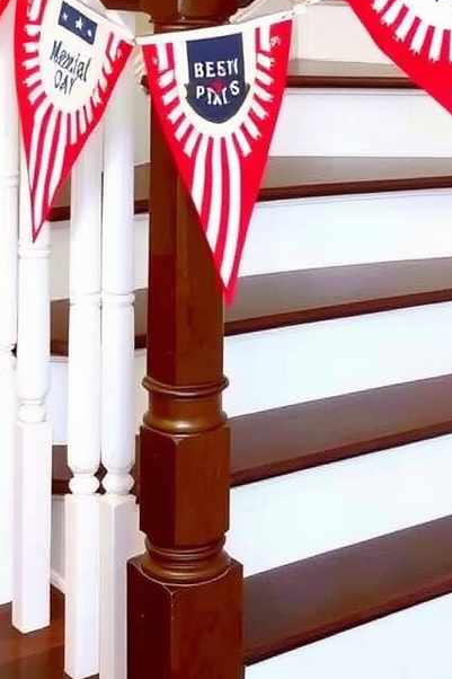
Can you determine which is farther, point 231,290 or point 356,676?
point 356,676

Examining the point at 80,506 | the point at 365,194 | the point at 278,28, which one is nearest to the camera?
the point at 278,28

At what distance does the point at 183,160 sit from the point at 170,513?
407 millimetres

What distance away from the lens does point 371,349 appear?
7.47ft

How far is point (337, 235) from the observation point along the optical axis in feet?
7.97

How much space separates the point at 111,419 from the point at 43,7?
0.52 metres

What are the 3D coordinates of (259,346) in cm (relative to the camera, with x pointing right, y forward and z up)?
(5, 214, -1)

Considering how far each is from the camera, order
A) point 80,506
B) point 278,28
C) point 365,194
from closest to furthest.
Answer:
point 278,28 < point 80,506 < point 365,194

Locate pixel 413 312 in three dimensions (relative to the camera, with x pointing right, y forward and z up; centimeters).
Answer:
(30, 230, 4)

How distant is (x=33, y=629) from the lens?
6.62 feet

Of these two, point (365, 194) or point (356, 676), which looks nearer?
point (356, 676)

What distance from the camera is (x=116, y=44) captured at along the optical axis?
1.60 m

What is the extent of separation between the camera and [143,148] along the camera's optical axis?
301 centimetres

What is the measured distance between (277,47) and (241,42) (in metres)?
0.04

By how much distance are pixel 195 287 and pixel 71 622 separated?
0.54 metres

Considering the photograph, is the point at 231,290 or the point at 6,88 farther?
the point at 6,88

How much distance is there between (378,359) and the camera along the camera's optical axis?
2.29m

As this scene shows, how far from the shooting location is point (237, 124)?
1527 millimetres

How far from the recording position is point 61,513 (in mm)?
2037

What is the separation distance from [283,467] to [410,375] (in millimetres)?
465

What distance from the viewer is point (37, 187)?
176cm

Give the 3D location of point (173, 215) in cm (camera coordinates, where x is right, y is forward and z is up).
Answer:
(-6, 158, 14)

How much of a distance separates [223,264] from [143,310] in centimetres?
68
